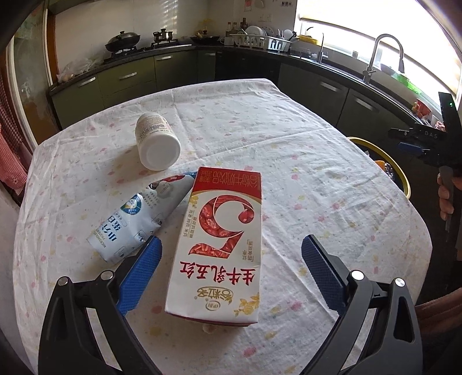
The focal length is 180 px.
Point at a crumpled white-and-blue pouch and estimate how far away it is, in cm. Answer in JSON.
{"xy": [136, 219], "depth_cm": 12.6}
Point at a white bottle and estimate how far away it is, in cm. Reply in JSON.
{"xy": [156, 144], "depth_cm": 16.5}
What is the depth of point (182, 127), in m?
0.257
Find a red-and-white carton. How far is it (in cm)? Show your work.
Position in the image: (219, 242)
Endpoints: (177, 241), (260, 250)
Span in the image = sqrt((260 - 177)^2 + (250 - 241)^2) = 83 px
Physical span ≈ 5.0 cm
Depth = focal length * physical span / span in the image = 180 * 5.0 / 83 = 10.8 cm
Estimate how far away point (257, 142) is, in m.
0.238
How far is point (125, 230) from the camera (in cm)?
11.6
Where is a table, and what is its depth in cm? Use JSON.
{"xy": [318, 179], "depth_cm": 19.6}
